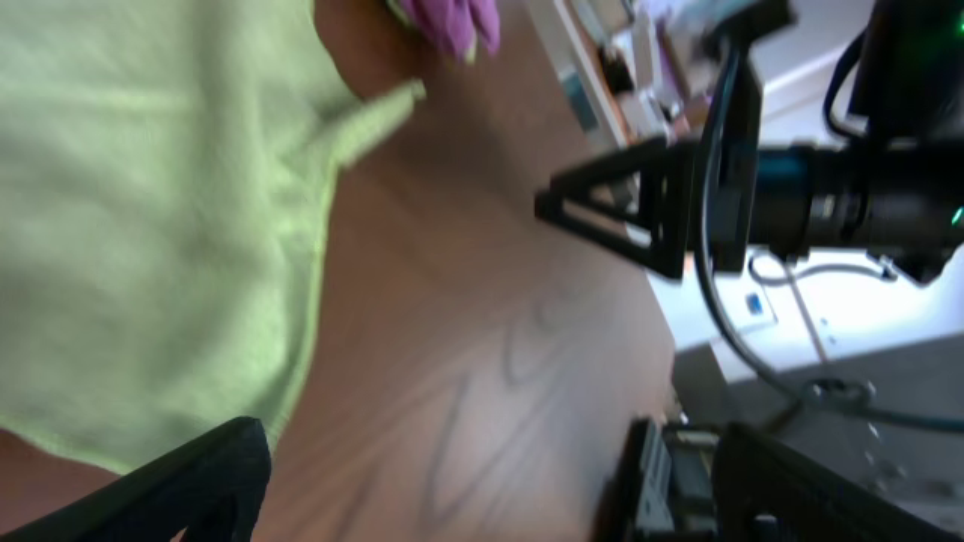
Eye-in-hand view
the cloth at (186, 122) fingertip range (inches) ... 8.5
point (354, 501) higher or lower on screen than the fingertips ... lower
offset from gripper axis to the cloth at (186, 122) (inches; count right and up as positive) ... (-5.4, 1.4)
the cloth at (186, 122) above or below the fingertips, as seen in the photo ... above
